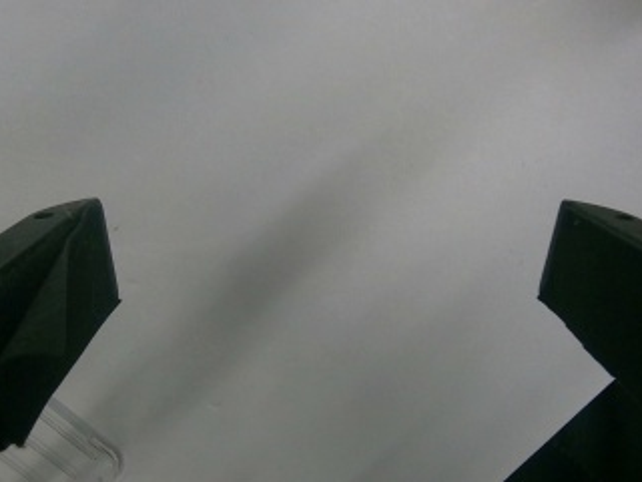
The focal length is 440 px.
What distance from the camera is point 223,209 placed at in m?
0.157

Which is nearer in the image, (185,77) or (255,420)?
(185,77)

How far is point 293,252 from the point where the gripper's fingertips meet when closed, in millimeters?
57

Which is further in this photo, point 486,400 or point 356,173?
point 486,400

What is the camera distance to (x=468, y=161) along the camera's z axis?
169 mm

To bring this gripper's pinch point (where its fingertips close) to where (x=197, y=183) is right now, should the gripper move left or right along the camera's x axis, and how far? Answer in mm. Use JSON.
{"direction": "left", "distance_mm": 46}

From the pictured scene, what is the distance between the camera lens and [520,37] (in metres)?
0.165

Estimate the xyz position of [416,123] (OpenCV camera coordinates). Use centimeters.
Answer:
(3.5, -4.4, 16.4)

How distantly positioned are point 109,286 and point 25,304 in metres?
0.025

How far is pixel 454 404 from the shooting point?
18.2 cm

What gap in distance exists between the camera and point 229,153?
0.507 feet

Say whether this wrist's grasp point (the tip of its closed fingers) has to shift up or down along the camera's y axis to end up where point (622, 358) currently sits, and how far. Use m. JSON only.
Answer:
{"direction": "down", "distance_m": 0.025}

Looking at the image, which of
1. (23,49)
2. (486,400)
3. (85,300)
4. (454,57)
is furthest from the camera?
(486,400)

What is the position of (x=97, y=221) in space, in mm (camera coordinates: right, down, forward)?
(-42, -4, 81)

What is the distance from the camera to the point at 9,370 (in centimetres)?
5.9

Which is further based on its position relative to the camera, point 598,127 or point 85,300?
point 598,127

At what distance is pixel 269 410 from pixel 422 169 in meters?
0.110

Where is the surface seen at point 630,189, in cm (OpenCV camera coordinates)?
(12.7, -2.1, 18.1)

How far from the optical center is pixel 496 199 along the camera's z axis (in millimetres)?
173

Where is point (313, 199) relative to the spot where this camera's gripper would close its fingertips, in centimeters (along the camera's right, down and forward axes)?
(-0.4, -1.1, 5.4)

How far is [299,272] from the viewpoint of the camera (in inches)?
6.48

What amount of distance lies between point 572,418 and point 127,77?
0.737 feet

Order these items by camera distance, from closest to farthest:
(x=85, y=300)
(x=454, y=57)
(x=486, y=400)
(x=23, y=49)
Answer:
(x=85, y=300) → (x=23, y=49) → (x=454, y=57) → (x=486, y=400)

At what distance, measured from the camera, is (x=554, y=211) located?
17.7 cm

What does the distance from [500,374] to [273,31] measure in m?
0.161

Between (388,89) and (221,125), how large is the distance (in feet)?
0.203

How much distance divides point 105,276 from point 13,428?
0.032 metres
